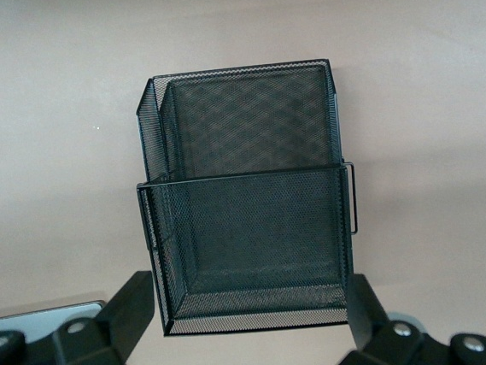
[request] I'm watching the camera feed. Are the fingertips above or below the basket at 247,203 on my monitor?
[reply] The fingertips appear below the basket at 247,203 in the image.
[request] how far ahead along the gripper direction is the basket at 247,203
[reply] Roughly 37.6 centimeters.
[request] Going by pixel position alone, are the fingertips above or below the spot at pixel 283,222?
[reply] In the camera image, the fingertips are below the spot at pixel 283,222.
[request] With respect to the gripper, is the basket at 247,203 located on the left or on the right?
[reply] Left for the basket at 247,203.
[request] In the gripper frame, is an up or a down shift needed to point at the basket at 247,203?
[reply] The gripper should go down.
